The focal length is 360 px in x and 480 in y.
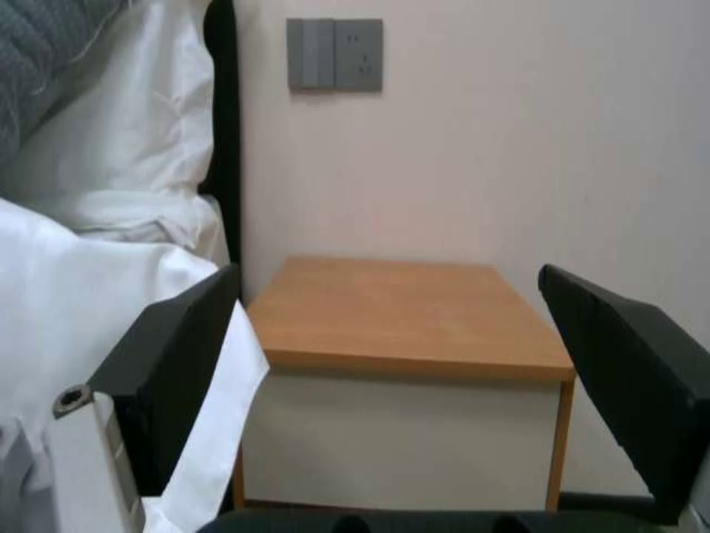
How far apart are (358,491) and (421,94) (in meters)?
0.499

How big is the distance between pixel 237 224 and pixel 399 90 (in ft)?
1.165

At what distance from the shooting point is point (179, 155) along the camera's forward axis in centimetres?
51.8

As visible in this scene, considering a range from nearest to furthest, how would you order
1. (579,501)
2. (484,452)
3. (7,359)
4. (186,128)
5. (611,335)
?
1. (611,335)
2. (7,359)
3. (484,452)
4. (186,128)
5. (579,501)

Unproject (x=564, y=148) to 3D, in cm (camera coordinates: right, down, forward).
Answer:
(38.1, -16.1, 65.3)

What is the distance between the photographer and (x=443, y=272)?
24.84 inches

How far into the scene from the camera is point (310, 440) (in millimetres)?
408

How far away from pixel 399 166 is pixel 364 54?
0.159 m

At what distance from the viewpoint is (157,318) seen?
83mm

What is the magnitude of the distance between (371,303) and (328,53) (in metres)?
0.358

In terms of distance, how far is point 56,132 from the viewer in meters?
0.422

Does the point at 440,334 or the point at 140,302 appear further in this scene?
the point at 440,334

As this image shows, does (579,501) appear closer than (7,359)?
No

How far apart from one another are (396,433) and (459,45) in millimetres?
507

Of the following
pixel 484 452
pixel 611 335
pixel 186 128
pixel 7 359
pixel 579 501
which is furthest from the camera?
pixel 579 501

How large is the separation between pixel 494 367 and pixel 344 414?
163 millimetres

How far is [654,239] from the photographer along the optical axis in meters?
0.674

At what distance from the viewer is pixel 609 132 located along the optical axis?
25.44 inches

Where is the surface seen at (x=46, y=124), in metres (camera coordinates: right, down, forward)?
(-0.361, -0.124, 0.417)

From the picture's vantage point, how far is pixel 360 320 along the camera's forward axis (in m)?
0.440

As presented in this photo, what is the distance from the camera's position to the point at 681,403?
0.069 m

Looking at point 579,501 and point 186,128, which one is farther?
point 579,501

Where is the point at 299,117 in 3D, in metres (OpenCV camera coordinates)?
(-0.103, -0.204, 0.661)
